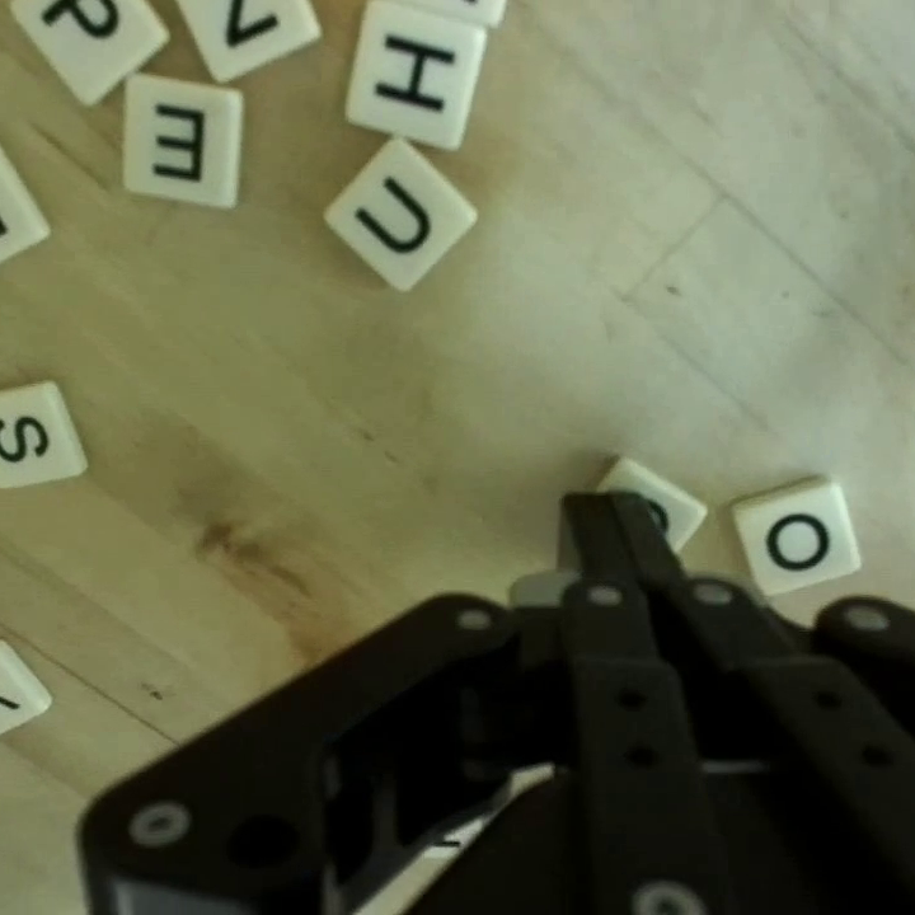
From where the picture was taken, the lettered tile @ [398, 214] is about 6.0 inches away.
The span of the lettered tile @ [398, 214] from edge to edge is 0.7 inches.
